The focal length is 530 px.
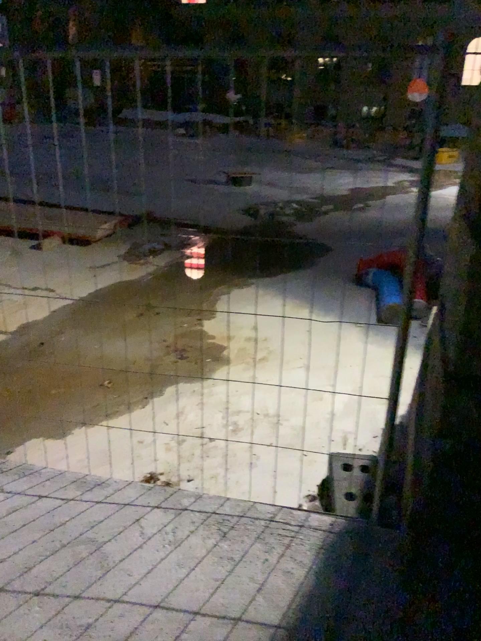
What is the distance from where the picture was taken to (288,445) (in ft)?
9.73

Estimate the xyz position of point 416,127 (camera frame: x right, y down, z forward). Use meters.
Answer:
(0.55, -0.58, 1.67)

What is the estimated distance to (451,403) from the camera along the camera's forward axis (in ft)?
6.29

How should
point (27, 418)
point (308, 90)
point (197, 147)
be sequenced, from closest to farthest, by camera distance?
1. point (308, 90)
2. point (197, 147)
3. point (27, 418)

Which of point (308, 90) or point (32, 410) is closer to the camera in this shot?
point (308, 90)

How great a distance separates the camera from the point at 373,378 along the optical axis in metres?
3.65

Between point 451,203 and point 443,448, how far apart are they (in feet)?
2.92

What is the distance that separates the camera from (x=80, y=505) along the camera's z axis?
2145mm

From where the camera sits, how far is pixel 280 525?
203 cm

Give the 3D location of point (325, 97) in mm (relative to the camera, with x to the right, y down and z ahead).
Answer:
(276, -692, 1704)

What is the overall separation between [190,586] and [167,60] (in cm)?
175

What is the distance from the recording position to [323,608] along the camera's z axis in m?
1.70

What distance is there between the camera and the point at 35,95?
1898 millimetres

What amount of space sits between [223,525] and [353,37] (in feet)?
5.76

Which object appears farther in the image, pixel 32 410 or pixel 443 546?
pixel 32 410

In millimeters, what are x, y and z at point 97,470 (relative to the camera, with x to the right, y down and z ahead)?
(-716, 794, 2684)

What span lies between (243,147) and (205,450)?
1.69m

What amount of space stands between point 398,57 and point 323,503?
1736mm

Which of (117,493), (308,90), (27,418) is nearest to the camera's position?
(308,90)

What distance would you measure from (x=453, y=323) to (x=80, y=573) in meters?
1.57

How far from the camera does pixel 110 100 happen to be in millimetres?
1845

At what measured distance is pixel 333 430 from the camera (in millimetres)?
3131

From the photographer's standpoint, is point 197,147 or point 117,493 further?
point 117,493
